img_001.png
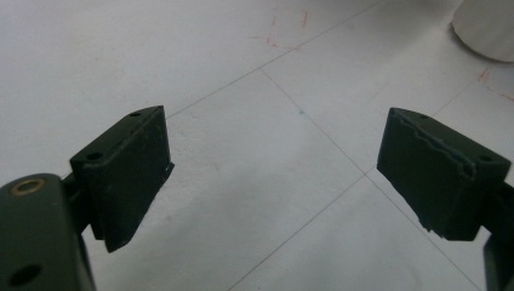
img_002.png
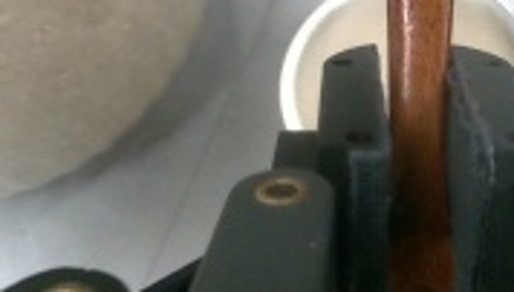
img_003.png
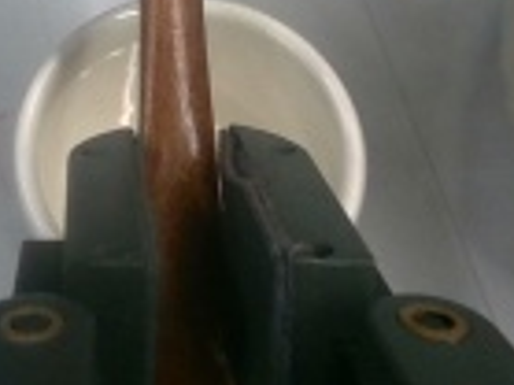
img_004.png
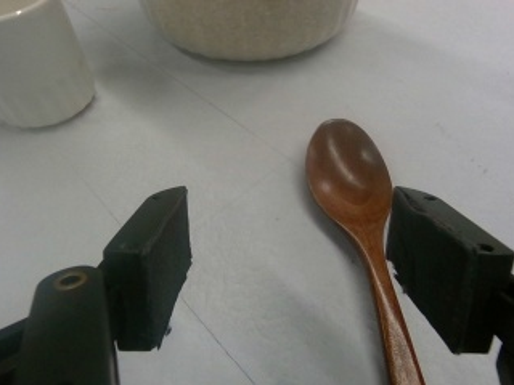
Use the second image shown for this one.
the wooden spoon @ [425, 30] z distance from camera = 9.7 cm
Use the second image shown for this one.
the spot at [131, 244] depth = 23.2 cm
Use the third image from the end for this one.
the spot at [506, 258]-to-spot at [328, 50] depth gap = 8.4 cm
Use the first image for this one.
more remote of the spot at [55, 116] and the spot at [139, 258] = the spot at [55, 116]
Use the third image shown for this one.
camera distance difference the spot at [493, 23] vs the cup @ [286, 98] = 8.8 cm
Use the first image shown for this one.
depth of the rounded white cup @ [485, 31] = 16.9 cm
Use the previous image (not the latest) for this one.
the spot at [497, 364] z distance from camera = 6.9 cm
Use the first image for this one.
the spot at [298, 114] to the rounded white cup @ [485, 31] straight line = 13.6 cm
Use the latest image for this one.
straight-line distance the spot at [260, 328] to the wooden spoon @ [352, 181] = 7.9 cm
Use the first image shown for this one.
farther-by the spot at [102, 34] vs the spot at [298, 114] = 2.4 cm
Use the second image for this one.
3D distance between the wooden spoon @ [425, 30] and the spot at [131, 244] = 16.1 cm
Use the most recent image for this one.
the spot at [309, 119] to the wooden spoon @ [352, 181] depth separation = 5.1 cm
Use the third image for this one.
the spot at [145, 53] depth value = 9.5 cm
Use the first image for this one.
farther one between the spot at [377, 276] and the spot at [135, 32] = the spot at [135, 32]
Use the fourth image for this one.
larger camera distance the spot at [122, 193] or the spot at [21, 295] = the spot at [122, 193]
